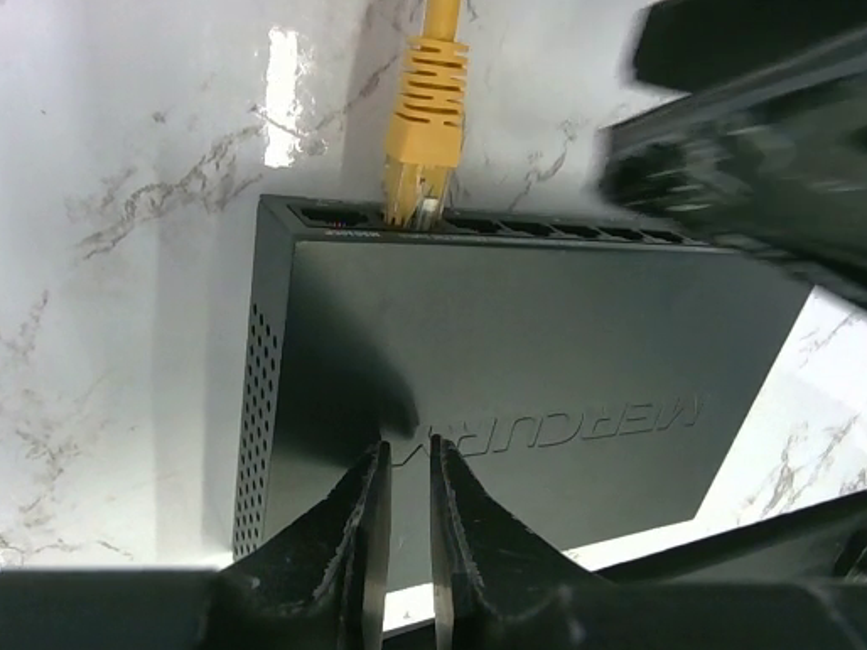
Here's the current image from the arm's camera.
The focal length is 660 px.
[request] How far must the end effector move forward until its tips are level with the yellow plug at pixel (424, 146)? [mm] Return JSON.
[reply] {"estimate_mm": 33}
